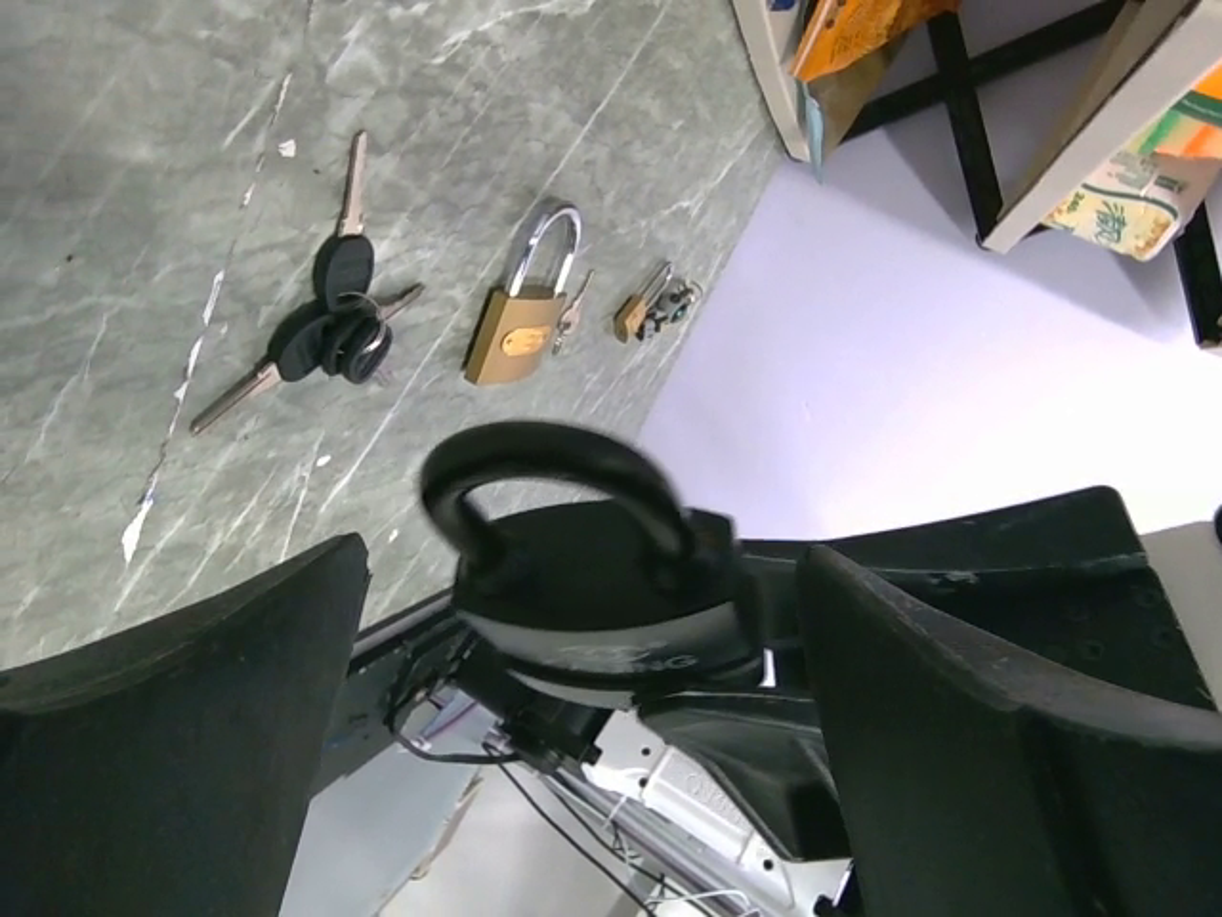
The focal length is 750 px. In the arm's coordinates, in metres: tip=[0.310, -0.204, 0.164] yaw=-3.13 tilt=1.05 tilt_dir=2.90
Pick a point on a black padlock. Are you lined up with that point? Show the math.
Black padlock: at (583, 574)
Spot straight below the gripper: (578, 552)
Gap right in the picture ~ -0.007 m
Gap up in the picture ~ 0.014 m, ignoring height (the point only appears below the landing spot because of the viewpoint)
Picture right, in the arm's axes = (cos(yaw), sin(yaw)) = (cos(-3.13), sin(-3.13)) = (-1.000, -0.012)
Picture up, in the arm's axes = (-sin(yaw), cos(yaw)) = (0.012, -1.000)
Move = gap right * picture right + gap up * picture up = -0.007 * (-1.000, -0.012) + 0.014 * (0.012, -1.000) = (0.007, -0.014) m
New position = tip + move = (0.310, -0.204) + (0.007, -0.014) = (0.317, -0.218) m
Distance to move = sqrt(0.007**2 + (-0.014)**2) = 0.016 m
Lined up (within 0.02 m)? 0.016 < 0.02, so yes
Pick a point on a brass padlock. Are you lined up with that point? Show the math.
Brass padlock: at (520, 325)
Spot straight below the gripper: (578, 552)
Gap right in the picture ~ 0.143 m, ignoring height (the point only appears left of the landing spot because of the viewpoint)
Gap up in the picture ~ -0.177 m, ignoring height (the point only appears above the landing spot because of the viewpoint)
Picture right, in the arm's axes = (cos(yaw), sin(yaw)) = (cos(-3.13), sin(-3.13)) = (-1.000, -0.012)
Picture up, in the arm's axes = (-sin(yaw), cos(yaw)) = (0.012, -1.000)
Move = gap right * picture right + gap up * picture up = 0.143 * (-1.000, -0.012) + (-0.177) * (0.012, -1.000) = (-0.145, 0.175) m
New position = tip + move = (0.310, -0.204) + (-0.145, 0.175) = (0.165, -0.029) m
Distance to move = sqrt((-0.145)**2 + 0.175**2) = 0.227 m
Lined up (within 0.02 m)? 0.227 >= 0.02, so no
